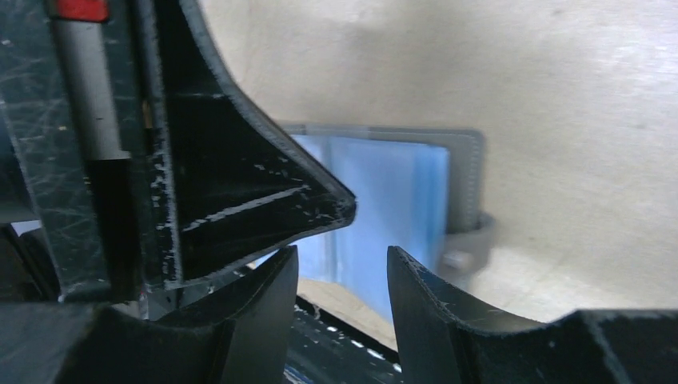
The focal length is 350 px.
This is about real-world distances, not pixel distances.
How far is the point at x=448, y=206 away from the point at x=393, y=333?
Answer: 96 mm.
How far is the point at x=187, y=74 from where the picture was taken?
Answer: 89 mm.
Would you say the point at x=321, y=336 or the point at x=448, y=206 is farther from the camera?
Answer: The point at x=321, y=336.
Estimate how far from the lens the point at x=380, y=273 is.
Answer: 198 mm.
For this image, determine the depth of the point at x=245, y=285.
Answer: 97 mm.
